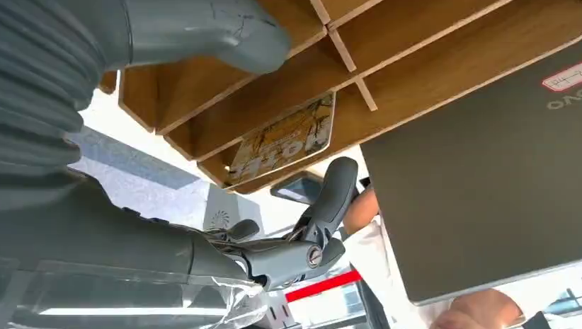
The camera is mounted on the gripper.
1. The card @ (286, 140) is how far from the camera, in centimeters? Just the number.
13.7
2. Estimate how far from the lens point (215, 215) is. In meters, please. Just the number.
1.295
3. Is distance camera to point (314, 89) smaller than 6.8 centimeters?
No.
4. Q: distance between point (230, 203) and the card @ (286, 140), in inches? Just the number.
46.8
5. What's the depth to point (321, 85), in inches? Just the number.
5.8
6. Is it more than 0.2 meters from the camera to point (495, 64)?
No.
